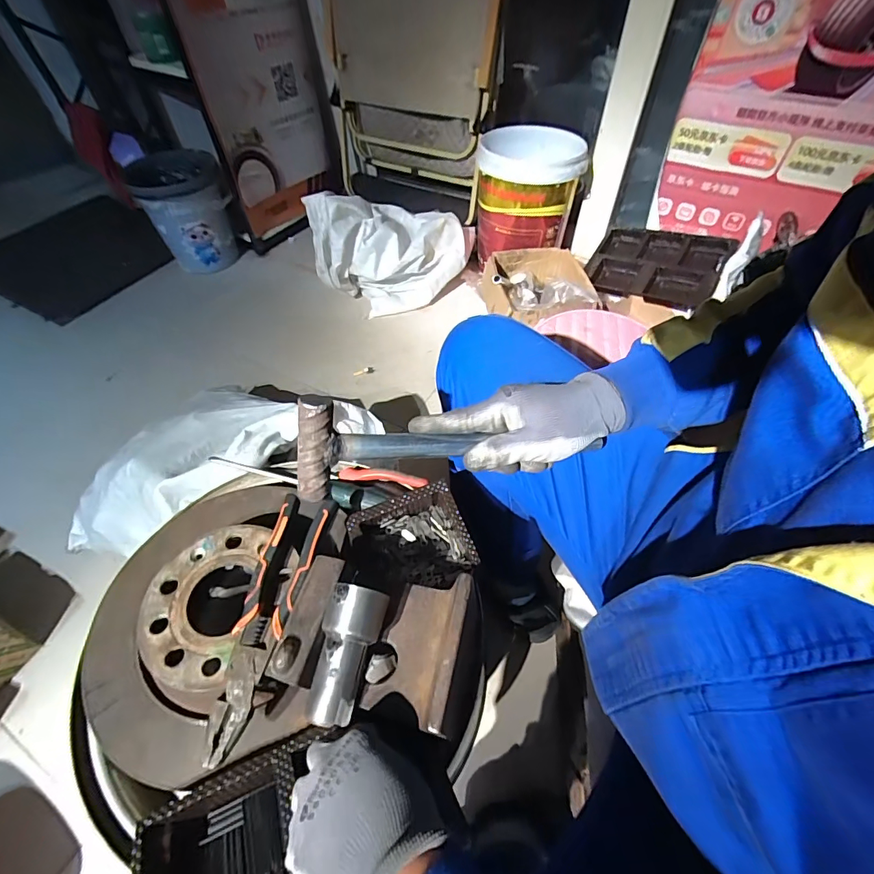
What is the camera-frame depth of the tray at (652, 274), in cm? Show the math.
Edges: (588, 261), (719, 277)
True size across the view ≈ 35.5 cm
Size in the image = √((719 − 588)² + (277 − 261)²) = 132 px
Focal length ≈ 430 px
Distance = focal length × true size ÷ size in the image = 430 × 35.5 ÷ 132 = 115.6 cm
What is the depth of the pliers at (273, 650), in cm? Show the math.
Edges: (297, 495), (221, 766)
True size across the view ≈ 24.8 cm
Size in the image = √((297 − 221)² + (766 − 495)²) = 281 px
Distance = focal length × true size ÷ size in the image = 430 × 24.8 ÷ 281 = 38.0 cm
